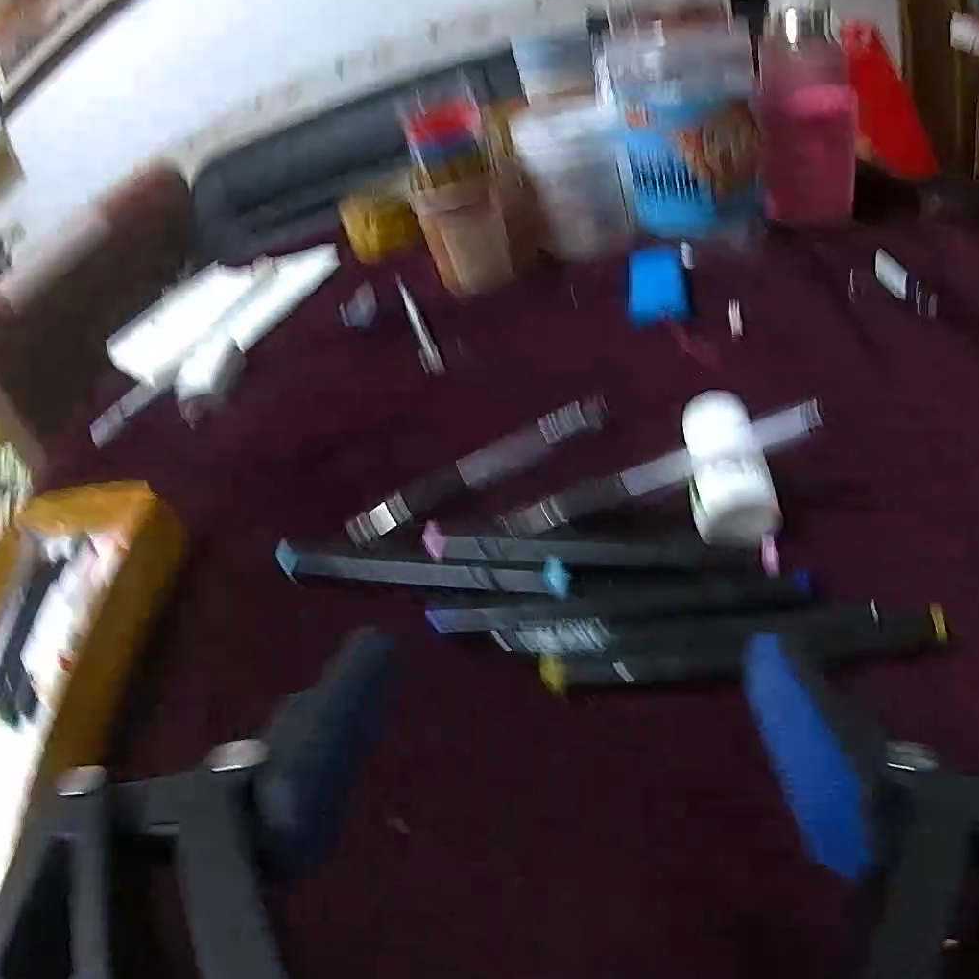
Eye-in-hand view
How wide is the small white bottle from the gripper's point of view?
3.0 centimetres

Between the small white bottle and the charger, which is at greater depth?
The charger is further away.

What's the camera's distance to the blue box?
Somewhere near 34.3 centimetres.

